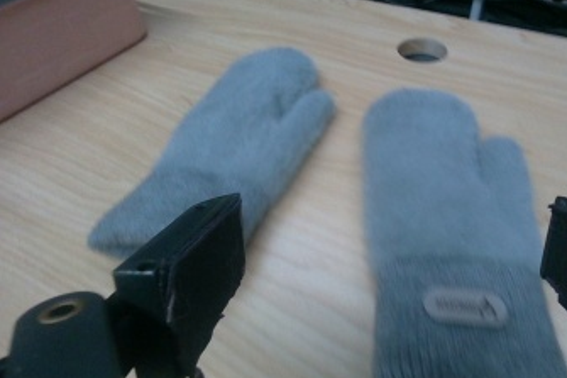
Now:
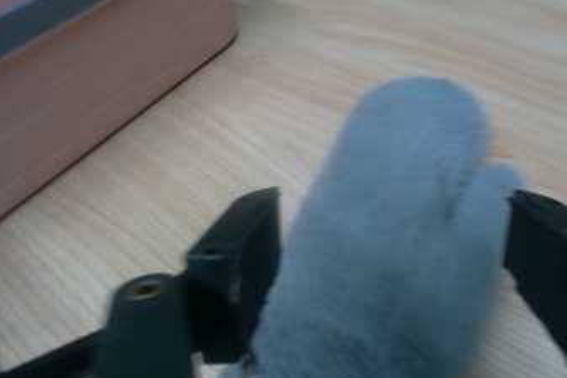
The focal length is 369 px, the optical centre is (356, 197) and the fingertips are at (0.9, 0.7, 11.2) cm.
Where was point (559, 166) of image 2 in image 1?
[365, 98]
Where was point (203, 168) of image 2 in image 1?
[117, 115]
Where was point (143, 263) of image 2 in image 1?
[69, 170]
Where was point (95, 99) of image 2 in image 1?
[26, 66]
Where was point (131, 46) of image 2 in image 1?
[56, 29]
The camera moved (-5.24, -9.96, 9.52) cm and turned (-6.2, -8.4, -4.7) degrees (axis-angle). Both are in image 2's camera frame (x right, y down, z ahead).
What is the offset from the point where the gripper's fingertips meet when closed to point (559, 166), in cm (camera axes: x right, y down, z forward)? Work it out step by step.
Match in image 1: (365, 98)
Lens distortion: small
Corrected for the turn = (365, 98) rotated by (6.2, 8.4, 4.7) degrees = (431, 55)
Disparity in x = 431 - 559 = -128 px
Pixels from centre = 431 - 356 = 75 px
Depth = (focal length * move right - pixels from centre * move ahead) / disparity = (369 * (-5.24) - 75 * 9.52) / (-128) = (-1933.56 - 714) / (-128) = -2647.56 / (-128) = 20.7 cm
Right of the camera = (x - centre x) * depth / focal length = (559 - 356) * 20.7 / 369 = 11.4 cm
Down from the camera = (y - centre y) * depth / focal length = (166 - 197) * 20.7 / 369 = -1.7 cm
Offset = (right, down, depth) - fingertips = (11.4, -1.7, 20.7) - (0.9, 0.7, 11.2) = (10.5, -2.4, 9.5) cm
Between the fingers? no
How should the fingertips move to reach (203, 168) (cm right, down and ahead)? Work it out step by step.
Match in image 1: (117, 115)
Lens distortion: small
Corrected for the turn = (117, 115) rotated by (6.2, 8.4, 4.7) degrees = (190, 64)
Disparity in y = 64 - 168 = -104 px
Pixels from centre = 64 - 197 = -133 px
Depth = (focal length * move down - pixels from centre * move ahead) / disparity = (369 * (-9.96) - (-133) * 9.52) / (-104) = (-3675.24 - (-1266.16)) / (-104) = -2409.08 / (-104) = 23.2 cm
Right of the camera = (x - centre x) * depth / focal length = (203 - 356) * 23.2 / 369 = -9.6 cm
Down from the camera = (y - centre y) * depth / focal length = (168 - 197) * 23.2 / 369 = -1.8 cm
Offset = (right, down, depth) - fingertips = (-9.6, -1.8, 23.2) - (0.9, 0.7, 11.2) = (-10.5, -2.5, 12.0) cm
Between the fingers? no
